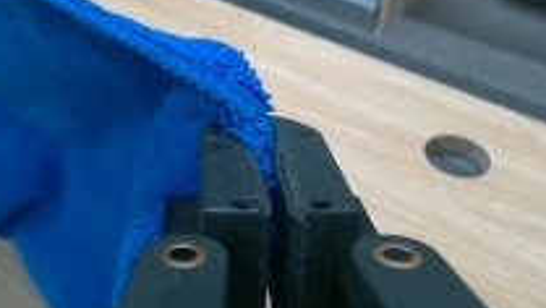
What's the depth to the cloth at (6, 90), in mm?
~177 mm

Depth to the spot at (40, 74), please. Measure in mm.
~163 mm

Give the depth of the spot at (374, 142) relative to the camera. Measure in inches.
~18.6 in

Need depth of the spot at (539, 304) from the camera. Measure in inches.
~14.6 in

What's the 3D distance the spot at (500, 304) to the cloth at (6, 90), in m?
~0.316 m

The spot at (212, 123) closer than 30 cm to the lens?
Yes

